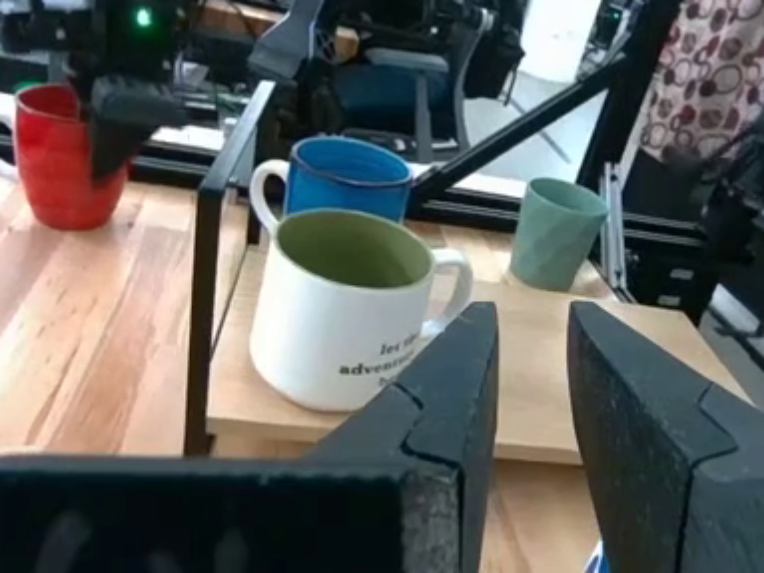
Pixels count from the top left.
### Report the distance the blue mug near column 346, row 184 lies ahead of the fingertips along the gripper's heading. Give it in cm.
roughly 31.0 cm

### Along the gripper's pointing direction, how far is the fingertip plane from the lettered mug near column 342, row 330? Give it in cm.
roughly 20.9 cm

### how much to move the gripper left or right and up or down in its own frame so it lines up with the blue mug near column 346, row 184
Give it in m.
left 0.100 m, then down 0.068 m

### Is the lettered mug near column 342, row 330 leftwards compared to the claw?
yes

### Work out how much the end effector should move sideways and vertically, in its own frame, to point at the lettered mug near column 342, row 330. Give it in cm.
left 8.5 cm, then down 11.9 cm

